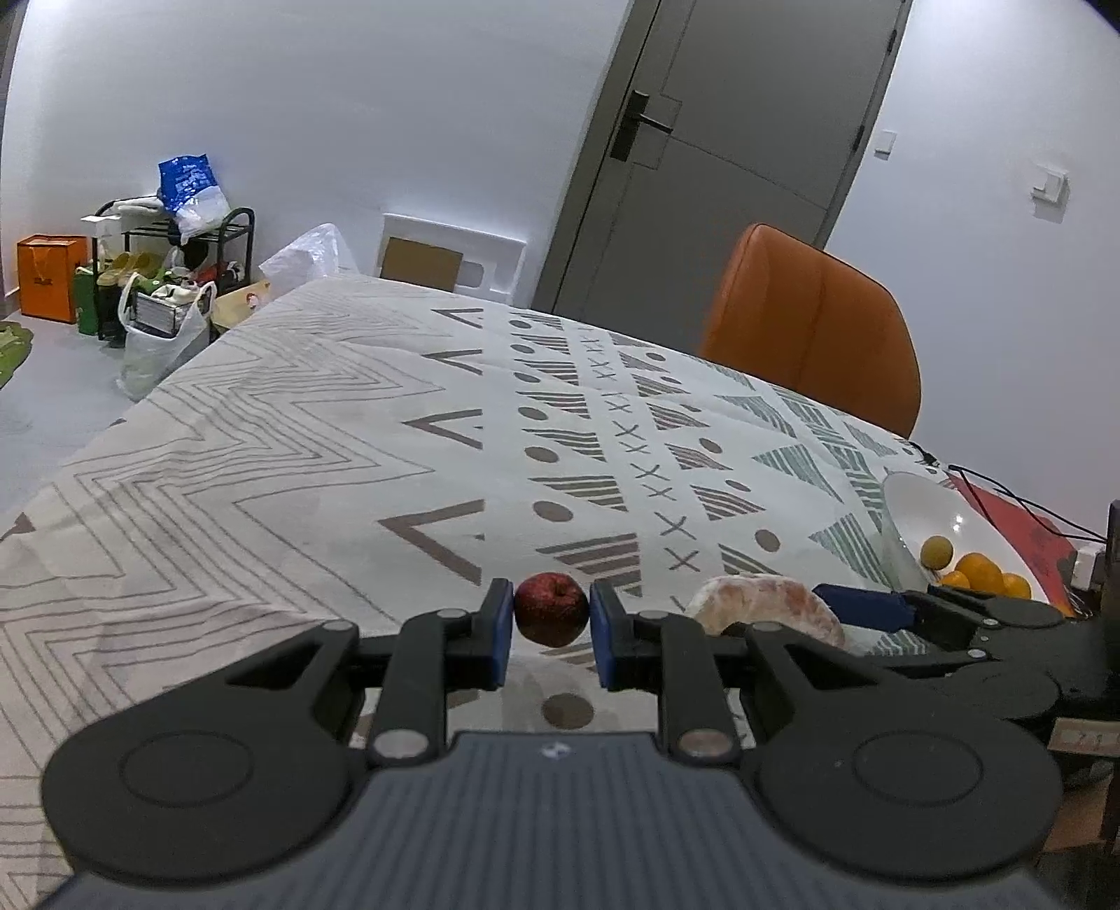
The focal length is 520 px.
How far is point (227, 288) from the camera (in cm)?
138.5
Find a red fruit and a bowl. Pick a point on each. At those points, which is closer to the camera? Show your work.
Red fruit: at (550, 601), depth ≈ 13.3 cm
Bowl: at (923, 509), depth ≈ 34.1 cm
Comparison: 13.3 < 34.1
Answer: red fruit
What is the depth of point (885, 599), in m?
0.20
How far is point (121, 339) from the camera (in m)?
1.33
